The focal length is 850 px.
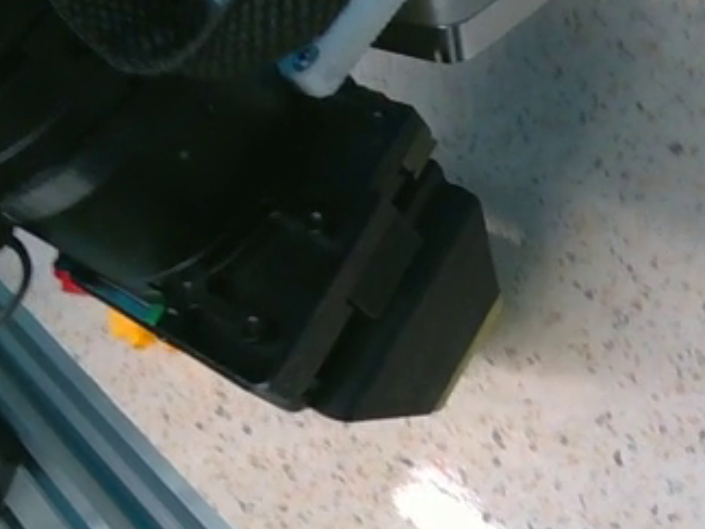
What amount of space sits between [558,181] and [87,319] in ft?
0.760

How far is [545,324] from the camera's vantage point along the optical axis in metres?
0.245

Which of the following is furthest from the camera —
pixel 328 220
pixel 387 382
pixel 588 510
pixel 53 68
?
pixel 588 510

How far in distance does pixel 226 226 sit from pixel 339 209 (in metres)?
0.021

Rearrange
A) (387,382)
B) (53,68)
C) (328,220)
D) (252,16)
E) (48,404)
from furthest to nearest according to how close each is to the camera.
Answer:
(48,404), (387,382), (328,220), (53,68), (252,16)

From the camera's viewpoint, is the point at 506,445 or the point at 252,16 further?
the point at 506,445

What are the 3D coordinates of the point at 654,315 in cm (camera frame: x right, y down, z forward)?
(8.2, 1.4, 22.5)

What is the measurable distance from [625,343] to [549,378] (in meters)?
0.025

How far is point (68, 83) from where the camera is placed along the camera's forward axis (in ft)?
0.438

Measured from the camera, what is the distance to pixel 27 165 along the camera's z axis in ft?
0.457

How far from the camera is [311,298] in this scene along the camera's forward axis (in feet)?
0.512

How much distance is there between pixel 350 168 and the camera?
0.164 metres

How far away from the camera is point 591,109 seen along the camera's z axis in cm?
24.7

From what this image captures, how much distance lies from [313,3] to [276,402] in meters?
0.083

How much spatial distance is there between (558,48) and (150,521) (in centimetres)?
24.1

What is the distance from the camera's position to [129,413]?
1.186ft

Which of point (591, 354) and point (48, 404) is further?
point (48, 404)

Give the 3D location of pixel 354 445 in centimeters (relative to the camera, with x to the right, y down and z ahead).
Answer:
(0.1, 6.1, 28.3)

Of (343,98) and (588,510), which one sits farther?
(588,510)

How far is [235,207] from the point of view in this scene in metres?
0.161

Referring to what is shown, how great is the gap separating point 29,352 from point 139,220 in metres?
0.297

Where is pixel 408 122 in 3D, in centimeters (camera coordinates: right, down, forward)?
(1.1, -2.7, 16.3)

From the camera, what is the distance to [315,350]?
15.7cm
